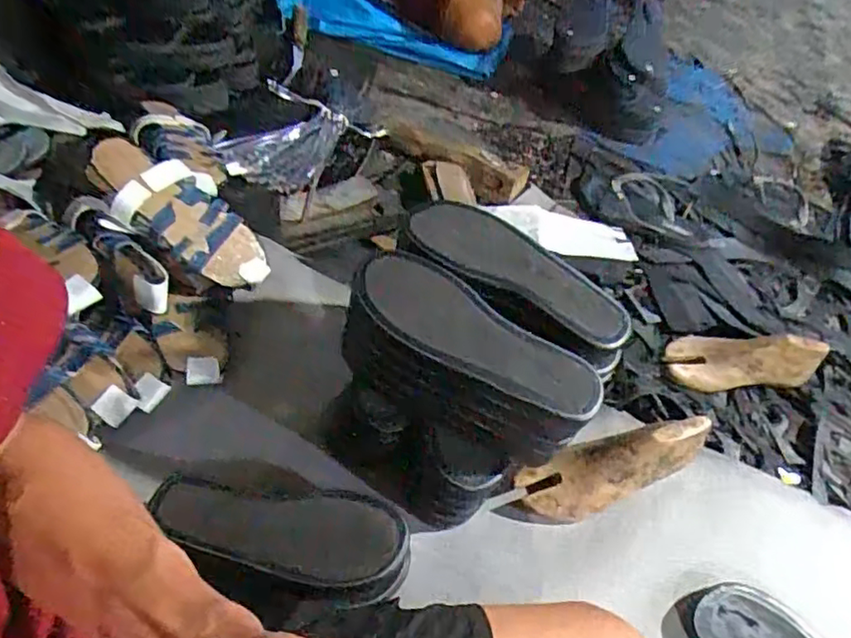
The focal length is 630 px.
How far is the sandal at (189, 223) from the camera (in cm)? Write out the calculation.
Opposite edges: (95, 145), (266, 277)
Real size ≈ 25.9 cm
Apparent size = √((266 - 95)² + (277 - 145)²) = 216 px
Depth = focal length · real size / apparent size = 630 · 25.9 / 216 = 75.5 cm
